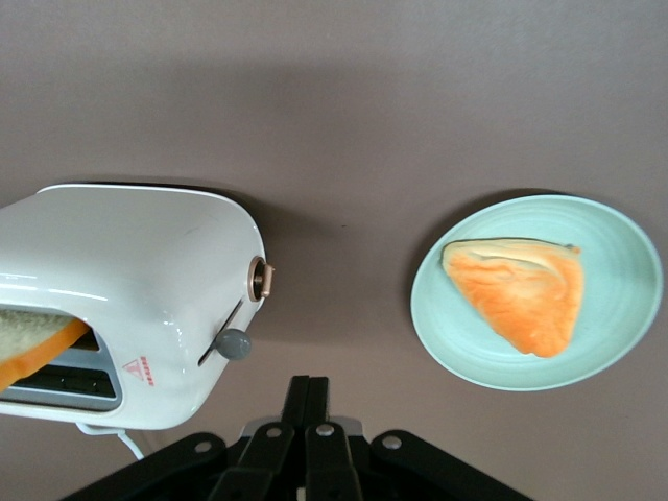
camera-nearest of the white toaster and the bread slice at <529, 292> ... white toaster
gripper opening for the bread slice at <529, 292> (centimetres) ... 10.2
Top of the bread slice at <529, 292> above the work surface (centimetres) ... 4.8
